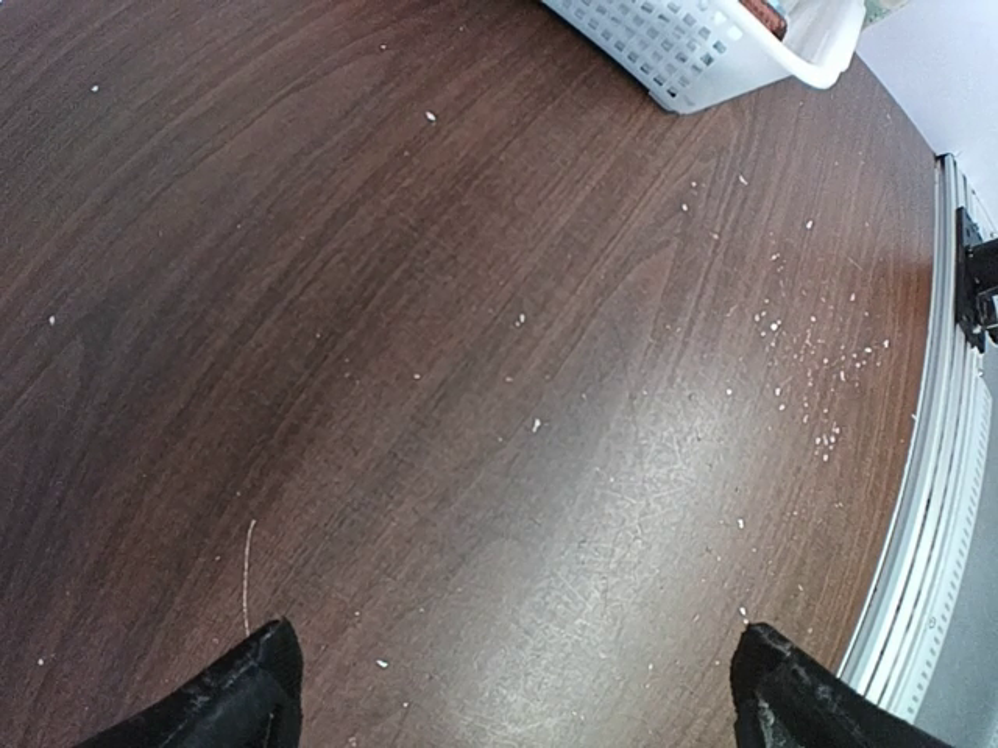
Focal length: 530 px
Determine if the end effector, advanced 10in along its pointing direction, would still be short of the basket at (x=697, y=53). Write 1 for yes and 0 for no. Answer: 0
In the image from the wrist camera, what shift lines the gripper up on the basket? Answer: 3.8in right and 6.1in up in the gripper frame.
